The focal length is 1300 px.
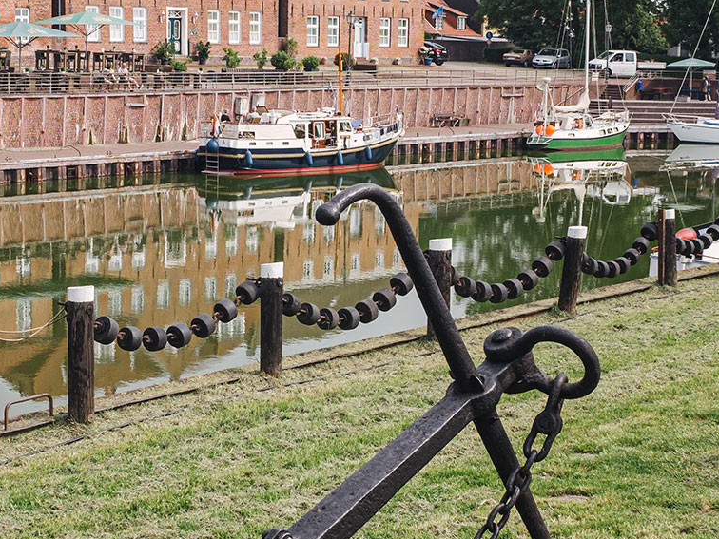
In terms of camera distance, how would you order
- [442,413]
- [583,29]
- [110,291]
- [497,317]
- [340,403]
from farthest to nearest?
1. [583,29]
2. [110,291]
3. [497,317]
4. [340,403]
5. [442,413]

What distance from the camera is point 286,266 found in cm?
2612

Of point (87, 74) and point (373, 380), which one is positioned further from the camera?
point (87, 74)

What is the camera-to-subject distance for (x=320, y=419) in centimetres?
1017

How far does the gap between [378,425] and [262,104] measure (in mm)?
39537

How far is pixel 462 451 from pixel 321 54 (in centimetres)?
6198

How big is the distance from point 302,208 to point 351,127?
9698 mm

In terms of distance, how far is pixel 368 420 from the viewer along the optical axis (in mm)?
10081

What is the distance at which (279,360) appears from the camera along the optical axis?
12292mm

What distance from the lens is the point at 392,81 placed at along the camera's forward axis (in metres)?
59.9

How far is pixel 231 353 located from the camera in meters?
15.9

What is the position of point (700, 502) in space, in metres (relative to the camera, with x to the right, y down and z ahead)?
(1.87, 1.28, 7.32)

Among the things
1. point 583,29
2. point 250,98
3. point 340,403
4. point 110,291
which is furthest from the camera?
point 583,29

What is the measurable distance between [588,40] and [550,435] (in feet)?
179

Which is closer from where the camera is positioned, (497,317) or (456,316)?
(497,317)

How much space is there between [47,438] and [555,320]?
6.64 m

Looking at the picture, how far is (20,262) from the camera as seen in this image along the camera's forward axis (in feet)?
84.3

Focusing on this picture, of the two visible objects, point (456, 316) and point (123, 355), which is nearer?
point (123, 355)

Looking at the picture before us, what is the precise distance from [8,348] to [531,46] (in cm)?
6483

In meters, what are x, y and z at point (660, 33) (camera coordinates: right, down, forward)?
(17.28, -13.60, 77.35)

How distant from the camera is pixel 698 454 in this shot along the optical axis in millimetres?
8340

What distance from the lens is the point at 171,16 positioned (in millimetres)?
61024

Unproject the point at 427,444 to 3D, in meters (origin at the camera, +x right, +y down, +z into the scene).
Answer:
(0.22, 0.57, 4.24)
